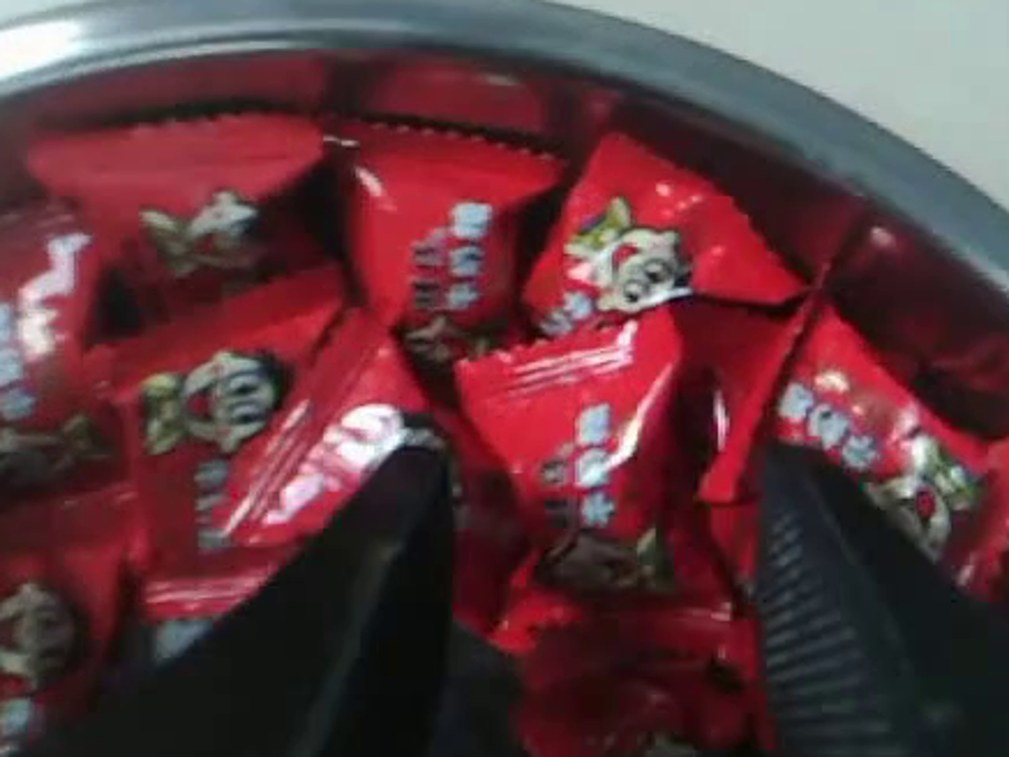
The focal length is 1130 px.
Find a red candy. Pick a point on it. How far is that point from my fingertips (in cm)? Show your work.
Where the fingertips would meet: pixel (610, 524), depth: about 12.0 cm
Red candy: pixel (181, 195), depth: about 12.6 cm
Forward = object depth - fingertip depth = 12.6 - 12.0 = 0.6 cm
Right of the fingertips: about -4.7 cm
Down from the fingertips: about -3.5 cm
Total distance = sqrt(forward^2 + right^2 + down^2) = sqrt(0.6^2 + (-4.7)^2 + (-3.5)^2) = 5.9 cm
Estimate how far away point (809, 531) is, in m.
0.098
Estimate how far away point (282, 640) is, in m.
0.078
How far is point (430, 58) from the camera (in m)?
0.127
